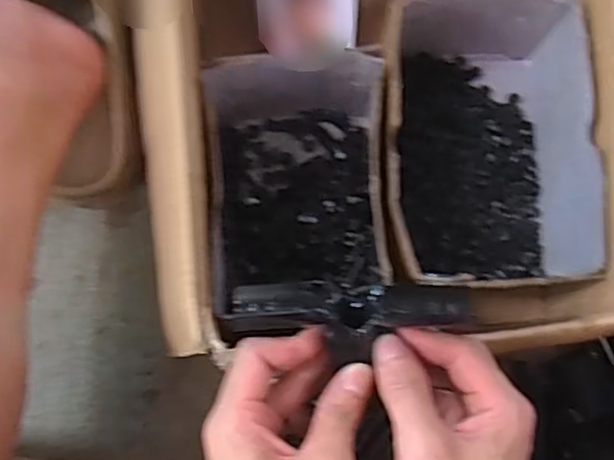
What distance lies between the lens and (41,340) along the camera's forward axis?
0.508 m

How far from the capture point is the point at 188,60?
0.427 meters

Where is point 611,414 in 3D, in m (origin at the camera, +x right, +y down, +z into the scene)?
(0.260, 0.157, 0.513)

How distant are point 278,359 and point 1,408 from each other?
173 millimetres

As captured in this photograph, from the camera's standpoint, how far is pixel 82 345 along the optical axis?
1.680 feet

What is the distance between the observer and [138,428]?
513 mm

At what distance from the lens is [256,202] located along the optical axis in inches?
20.45

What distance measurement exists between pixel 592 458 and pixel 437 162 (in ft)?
0.923

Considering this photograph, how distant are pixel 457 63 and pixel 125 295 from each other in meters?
0.333

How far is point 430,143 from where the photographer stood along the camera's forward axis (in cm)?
54.7

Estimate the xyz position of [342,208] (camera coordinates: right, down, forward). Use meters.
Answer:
(0.030, -0.014, 0.514)

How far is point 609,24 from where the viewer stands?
45.6 cm

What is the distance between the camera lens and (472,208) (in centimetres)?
53.5

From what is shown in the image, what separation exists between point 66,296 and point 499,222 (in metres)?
0.353

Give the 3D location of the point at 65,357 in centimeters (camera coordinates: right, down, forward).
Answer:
(-18.3, 10.1, 50.7)

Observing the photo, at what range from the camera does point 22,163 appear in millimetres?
431
